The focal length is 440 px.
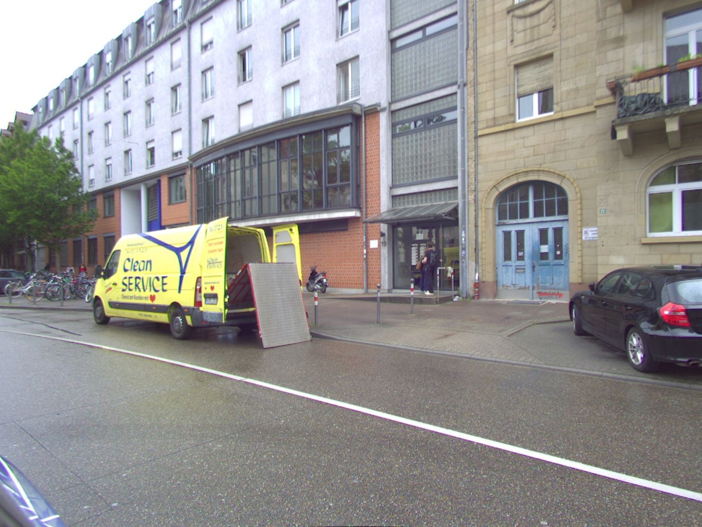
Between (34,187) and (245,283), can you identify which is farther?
(34,187)

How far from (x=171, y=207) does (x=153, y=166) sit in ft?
13.3

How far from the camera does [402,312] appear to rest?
12268mm

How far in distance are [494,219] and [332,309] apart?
5998mm

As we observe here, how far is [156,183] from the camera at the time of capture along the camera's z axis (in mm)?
30894

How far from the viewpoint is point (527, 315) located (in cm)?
1090

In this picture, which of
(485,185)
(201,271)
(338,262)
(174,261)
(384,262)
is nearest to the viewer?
(201,271)

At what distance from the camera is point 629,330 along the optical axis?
251 inches

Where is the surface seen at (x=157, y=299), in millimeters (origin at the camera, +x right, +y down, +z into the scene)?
(-4414, 800, 10103)

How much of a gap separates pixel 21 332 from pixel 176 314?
476cm

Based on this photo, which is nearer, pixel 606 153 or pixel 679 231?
pixel 679 231

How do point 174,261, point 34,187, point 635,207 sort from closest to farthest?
1. point 174,261
2. point 635,207
3. point 34,187

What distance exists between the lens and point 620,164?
11368 mm

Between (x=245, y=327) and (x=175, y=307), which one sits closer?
(x=175, y=307)

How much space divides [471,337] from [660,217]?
675cm

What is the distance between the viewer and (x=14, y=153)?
117 feet

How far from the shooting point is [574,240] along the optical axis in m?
12.5

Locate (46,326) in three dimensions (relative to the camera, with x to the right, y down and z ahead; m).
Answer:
(-8.35, 1.68, 12.23)

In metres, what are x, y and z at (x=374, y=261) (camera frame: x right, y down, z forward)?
(0.94, -0.10, 17.35)

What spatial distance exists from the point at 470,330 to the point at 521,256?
546 centimetres

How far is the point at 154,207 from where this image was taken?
34.5m

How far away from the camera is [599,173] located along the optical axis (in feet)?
38.4

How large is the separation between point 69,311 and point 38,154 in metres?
20.3
